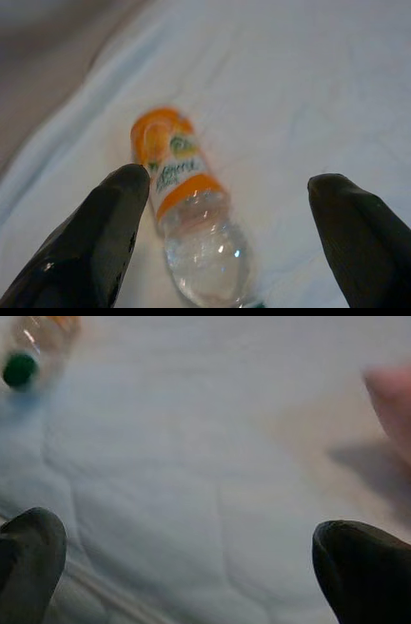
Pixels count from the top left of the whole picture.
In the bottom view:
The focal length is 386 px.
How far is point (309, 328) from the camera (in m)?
0.501
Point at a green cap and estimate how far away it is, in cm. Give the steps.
Position in the image: (20, 367)
Endpoints: (9, 385), (28, 355)
Apparent size = sqrt((28 - 9)^2 + (385 - 355)^2) = 36 px
Physical size ≈ 3.5 cm
Distance = focal length * physical size / apparent size = 386 * 3.5 / 36 = 37.5 cm
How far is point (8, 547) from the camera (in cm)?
7.4
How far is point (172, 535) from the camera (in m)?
0.316
